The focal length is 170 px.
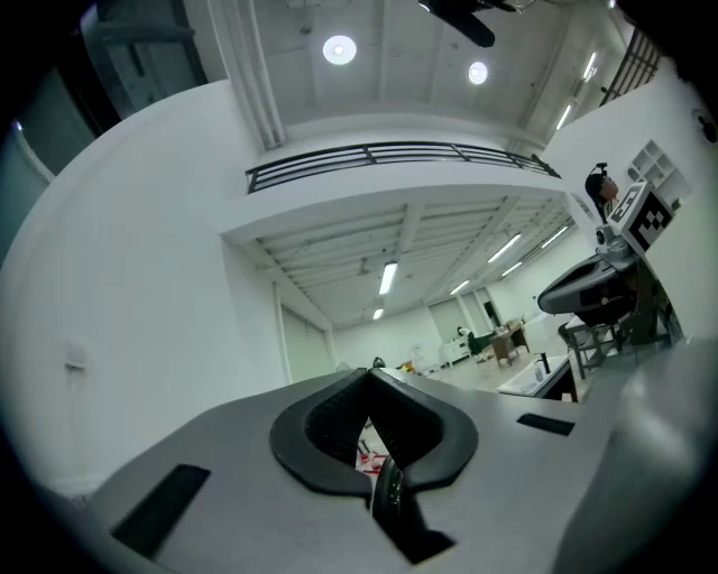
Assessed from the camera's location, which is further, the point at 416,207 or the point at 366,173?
the point at 416,207

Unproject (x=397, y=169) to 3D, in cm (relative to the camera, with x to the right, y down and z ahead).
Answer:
(35.6, -121.8, 155.5)

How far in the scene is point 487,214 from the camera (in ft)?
8.178

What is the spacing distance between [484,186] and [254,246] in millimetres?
2730

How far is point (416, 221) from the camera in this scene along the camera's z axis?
2016mm

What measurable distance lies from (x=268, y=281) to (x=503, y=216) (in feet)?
12.848

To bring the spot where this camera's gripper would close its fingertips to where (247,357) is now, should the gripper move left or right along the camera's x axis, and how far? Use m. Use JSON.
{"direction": "left", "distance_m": 1.019}

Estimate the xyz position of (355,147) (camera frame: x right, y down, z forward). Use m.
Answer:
(-0.119, -1.955, 1.996)

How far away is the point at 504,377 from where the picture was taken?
2.598m

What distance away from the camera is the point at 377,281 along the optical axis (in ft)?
12.410

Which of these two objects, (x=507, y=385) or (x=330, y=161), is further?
(x=330, y=161)

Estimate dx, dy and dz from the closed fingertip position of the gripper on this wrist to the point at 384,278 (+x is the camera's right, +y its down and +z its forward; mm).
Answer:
(353, -185, 2824)

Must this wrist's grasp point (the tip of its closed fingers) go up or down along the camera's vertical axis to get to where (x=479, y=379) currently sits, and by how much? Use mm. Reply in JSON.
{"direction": "down", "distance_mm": 2102}

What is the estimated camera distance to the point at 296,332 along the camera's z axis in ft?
10.445

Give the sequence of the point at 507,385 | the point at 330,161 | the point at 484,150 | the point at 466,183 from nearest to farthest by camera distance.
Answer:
the point at 507,385, the point at 466,183, the point at 330,161, the point at 484,150

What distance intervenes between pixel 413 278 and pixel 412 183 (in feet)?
9.775

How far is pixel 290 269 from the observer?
8.229 ft

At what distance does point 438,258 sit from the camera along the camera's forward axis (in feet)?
11.762

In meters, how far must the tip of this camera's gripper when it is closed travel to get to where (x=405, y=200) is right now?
1.786

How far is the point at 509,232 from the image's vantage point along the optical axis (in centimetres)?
303.4

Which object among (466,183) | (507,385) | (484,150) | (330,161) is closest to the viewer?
(507,385)

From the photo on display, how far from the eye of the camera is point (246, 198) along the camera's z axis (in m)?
1.413

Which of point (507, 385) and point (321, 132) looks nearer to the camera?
point (507, 385)

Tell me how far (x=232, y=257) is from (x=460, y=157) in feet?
10.893

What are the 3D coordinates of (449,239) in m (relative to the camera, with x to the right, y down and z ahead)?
(1.627, -0.891, 2.968)

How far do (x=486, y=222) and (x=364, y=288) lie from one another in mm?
2898

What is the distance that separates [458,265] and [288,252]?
388.4 centimetres
